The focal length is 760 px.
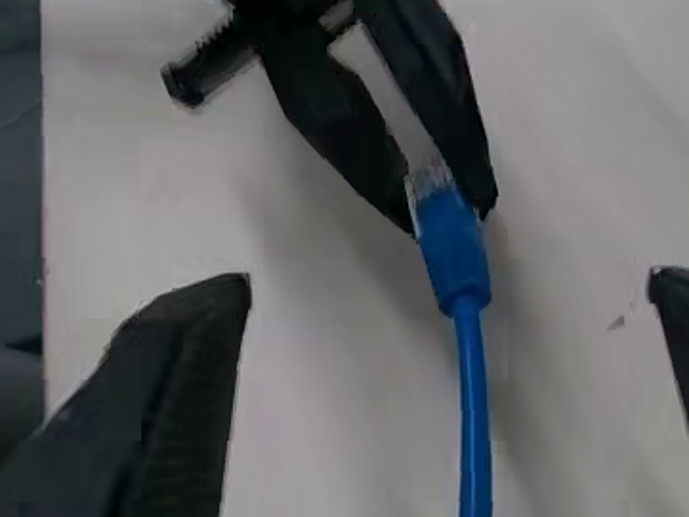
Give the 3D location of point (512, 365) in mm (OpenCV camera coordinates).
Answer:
(47, 30, 209)

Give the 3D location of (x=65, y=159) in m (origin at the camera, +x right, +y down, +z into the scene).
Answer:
(-0.103, -0.037, 0.281)

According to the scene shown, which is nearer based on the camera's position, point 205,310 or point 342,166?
point 205,310

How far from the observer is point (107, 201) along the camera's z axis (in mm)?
266

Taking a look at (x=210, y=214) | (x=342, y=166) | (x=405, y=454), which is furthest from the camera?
(x=210, y=214)

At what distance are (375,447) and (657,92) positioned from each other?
6.50 inches

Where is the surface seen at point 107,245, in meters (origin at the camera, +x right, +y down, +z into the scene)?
(-0.079, -0.005, 0.255)

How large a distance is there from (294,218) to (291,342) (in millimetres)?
46

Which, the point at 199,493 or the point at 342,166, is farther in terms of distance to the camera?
the point at 342,166

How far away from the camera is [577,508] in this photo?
0.608ft

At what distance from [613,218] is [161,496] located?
0.655ft

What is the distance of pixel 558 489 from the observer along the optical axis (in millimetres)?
189

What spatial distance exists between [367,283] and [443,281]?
0.082 metres

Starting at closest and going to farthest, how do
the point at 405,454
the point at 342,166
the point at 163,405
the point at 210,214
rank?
the point at 163,405, the point at 342,166, the point at 405,454, the point at 210,214

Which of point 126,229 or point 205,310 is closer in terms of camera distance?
point 205,310

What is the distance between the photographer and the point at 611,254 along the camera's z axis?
22.8 centimetres

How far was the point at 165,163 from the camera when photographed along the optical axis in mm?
271

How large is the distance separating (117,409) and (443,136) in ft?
0.324

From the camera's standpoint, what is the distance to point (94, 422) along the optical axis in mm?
67

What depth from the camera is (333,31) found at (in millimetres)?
177

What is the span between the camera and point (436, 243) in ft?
0.503

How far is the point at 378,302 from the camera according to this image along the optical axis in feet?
0.741
